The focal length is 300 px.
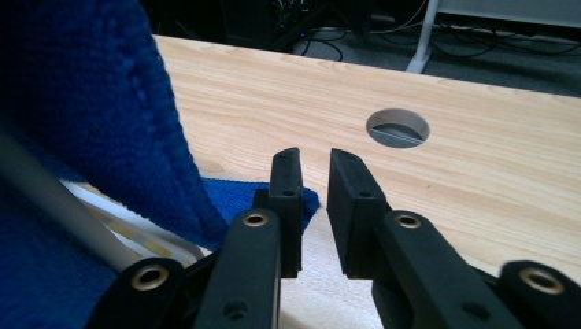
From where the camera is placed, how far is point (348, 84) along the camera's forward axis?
29.3 cm

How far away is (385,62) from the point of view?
1.493 metres

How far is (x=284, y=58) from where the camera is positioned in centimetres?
34.0

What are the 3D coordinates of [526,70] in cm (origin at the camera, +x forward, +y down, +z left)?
(134.2, -42.6, -107.6)

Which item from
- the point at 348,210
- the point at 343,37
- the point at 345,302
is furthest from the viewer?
the point at 343,37

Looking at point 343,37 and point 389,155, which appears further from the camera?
point 343,37

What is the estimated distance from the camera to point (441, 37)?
1601 millimetres

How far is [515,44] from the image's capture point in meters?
1.489

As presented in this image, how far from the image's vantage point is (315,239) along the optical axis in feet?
0.607

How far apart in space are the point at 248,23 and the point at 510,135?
137.1cm

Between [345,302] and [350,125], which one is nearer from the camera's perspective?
[345,302]

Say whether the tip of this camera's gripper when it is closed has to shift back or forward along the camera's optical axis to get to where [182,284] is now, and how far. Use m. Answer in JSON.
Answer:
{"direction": "back", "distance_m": 0.056}

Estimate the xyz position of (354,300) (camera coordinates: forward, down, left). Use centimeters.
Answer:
(15.8, 7.3, -3.4)

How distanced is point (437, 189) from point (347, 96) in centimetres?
12.2

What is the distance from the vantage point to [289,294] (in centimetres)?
16.4

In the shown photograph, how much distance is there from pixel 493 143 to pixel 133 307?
0.253m

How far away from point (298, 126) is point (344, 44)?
5.127ft

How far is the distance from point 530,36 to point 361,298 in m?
1.924

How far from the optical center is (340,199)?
0.087 metres

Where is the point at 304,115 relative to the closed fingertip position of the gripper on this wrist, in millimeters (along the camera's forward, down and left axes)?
(155, -50, -4)

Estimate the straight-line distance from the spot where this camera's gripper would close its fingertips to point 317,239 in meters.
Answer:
0.083

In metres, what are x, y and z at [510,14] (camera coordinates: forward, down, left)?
(1.155, -0.586, -0.861)

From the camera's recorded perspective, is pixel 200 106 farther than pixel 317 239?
Yes

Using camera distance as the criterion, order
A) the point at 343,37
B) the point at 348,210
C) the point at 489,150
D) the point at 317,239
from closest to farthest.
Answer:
the point at 348,210 < the point at 317,239 < the point at 489,150 < the point at 343,37

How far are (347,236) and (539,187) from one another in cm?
18.7

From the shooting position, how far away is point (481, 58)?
56.66 inches

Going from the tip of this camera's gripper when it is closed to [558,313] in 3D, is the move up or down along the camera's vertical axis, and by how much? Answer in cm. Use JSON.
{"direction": "down", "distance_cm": 1.7}
